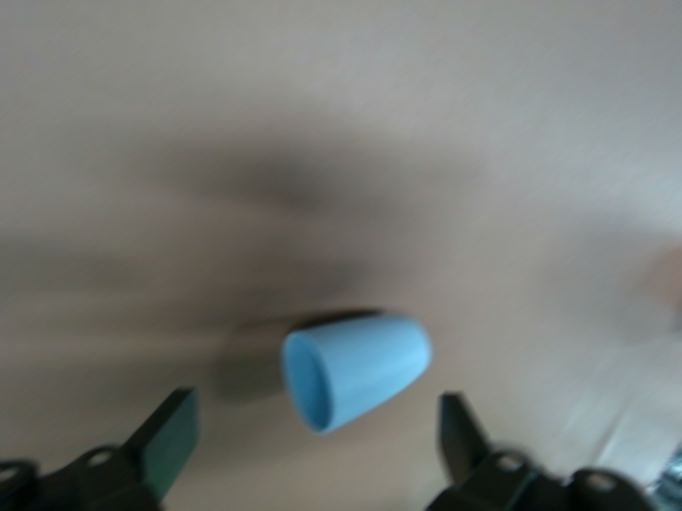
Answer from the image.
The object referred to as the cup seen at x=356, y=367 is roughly 4.7 inches long.
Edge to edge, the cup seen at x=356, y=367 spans 2.7 inches.
